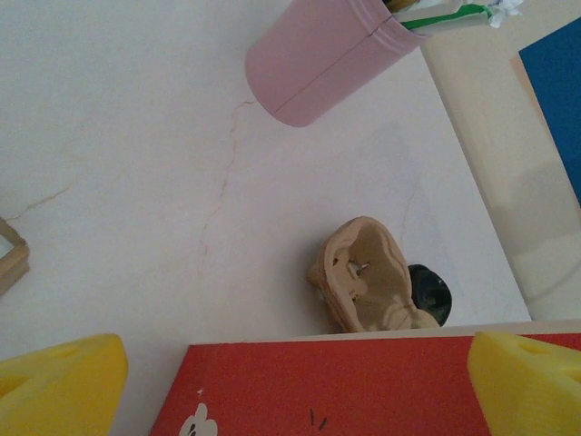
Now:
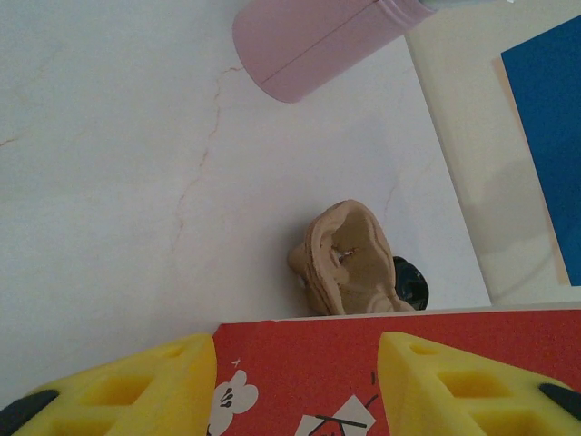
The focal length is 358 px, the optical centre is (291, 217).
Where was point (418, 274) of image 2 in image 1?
[439, 281]
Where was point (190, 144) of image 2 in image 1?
[210, 177]
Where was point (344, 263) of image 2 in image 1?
[362, 275]
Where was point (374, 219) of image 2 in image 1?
[387, 233]
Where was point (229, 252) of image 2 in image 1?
[250, 272]
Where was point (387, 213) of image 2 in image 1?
[406, 223]
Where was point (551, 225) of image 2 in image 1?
out of view
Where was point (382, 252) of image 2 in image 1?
[397, 263]
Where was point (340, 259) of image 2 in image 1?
[358, 271]
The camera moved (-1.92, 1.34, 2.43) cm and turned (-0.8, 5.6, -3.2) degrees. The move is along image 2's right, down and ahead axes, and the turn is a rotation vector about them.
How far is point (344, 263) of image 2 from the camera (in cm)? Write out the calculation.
In image 1: (362, 275)
Lens distortion: small
Without the rotation = (362, 275) rotated by (0.8, -5.6, 3.2) degrees = (323, 272)
Disparity in x = 323 − 344 = -21 px
Pixels from centre = 323 − 291 = 32 px
Depth = (focal length × move right − pixels from centre × move ahead) / disparity = (358 × (-1.92) − 32 × 2.43) / (-21) = (-687.36 − 77.76) / (-21) = -765.12 / (-21) = 36.4 cm
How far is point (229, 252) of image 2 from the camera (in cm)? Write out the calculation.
In image 1: (250, 272)
Lens distortion: small
Without the rotation = (250, 272) rotated by (0.8, -5.6, 3.2) degrees = (211, 264)
Disparity in x = 211 − 229 = -18 px
Pixels from centre = 211 − 291 = -80 px
Depth = (focal length × move right − pixels from centre × move ahead) / disparity = (358 × (-1.92) − (-80) × 2.43) / (-18) = (-687.36 − (-194.4)) / (-18) = -492.96 / (-18) = 27.4 cm
